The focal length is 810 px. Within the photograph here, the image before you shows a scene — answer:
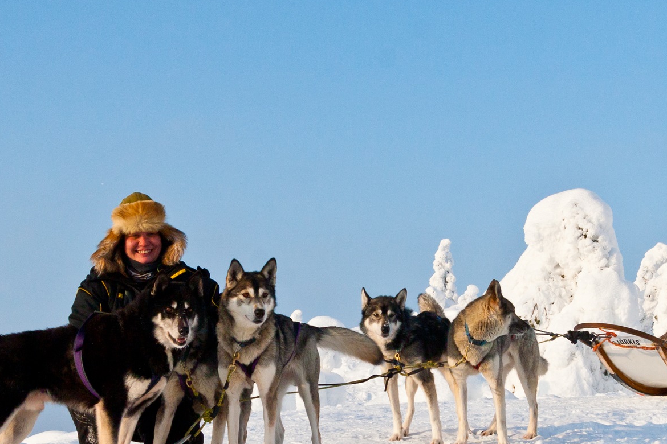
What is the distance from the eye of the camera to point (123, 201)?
576 cm

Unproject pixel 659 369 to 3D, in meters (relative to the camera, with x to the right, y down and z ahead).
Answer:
(3.98, 1.81, 9.69)

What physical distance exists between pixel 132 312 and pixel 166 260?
95 cm

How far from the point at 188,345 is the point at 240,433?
80 centimetres

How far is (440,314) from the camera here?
7.76 m

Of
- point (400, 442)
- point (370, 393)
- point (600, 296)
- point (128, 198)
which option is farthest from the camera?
point (600, 296)

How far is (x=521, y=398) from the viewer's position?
503 inches

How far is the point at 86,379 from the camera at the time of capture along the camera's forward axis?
4.56 m

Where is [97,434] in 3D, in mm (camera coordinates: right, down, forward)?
(-1528, 1382, 5261)

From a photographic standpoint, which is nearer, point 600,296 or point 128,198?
point 128,198

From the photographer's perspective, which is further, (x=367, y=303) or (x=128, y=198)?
(x=367, y=303)

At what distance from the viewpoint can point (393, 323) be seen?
273 inches

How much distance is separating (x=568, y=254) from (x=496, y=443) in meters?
12.8

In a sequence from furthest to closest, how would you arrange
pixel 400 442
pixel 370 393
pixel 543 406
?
pixel 370 393, pixel 543 406, pixel 400 442

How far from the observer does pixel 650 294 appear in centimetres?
2627

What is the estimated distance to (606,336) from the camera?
30.4ft

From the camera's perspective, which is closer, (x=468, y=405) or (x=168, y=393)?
(x=168, y=393)

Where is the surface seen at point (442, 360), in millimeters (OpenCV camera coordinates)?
(940, 1192, 6904)

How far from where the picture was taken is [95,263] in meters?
5.65

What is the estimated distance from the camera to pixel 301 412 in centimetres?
1040

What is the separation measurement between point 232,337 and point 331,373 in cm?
1214

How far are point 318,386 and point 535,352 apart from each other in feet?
7.99

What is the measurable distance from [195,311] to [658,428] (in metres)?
4.60
